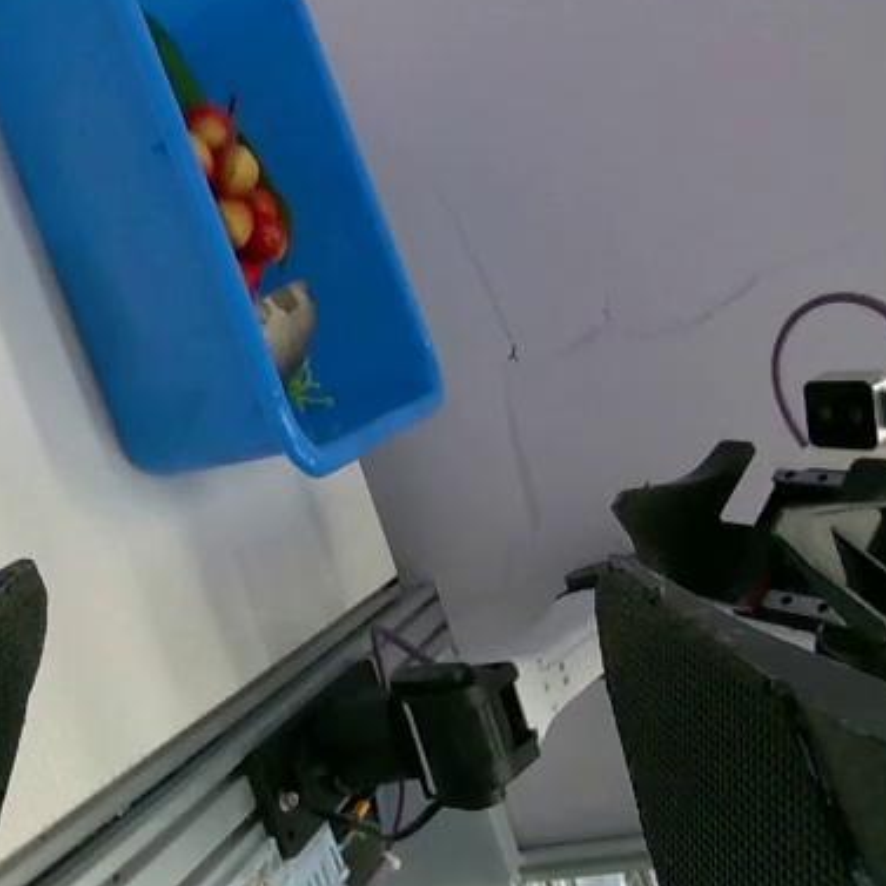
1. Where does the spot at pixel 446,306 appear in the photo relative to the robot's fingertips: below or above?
above
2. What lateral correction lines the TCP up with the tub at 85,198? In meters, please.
left 0.133 m
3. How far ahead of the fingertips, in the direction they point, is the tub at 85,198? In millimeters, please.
roughly 366 mm
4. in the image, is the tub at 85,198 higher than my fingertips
yes
